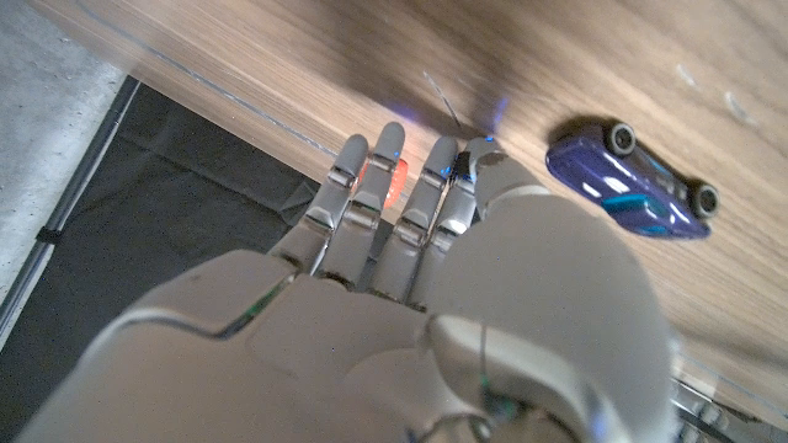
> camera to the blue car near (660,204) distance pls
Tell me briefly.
From where the picture was taken, the blue car near (660,204) is about 10 cm away.
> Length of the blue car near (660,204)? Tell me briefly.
The estimated length of the blue car near (660,204) is 7 cm.
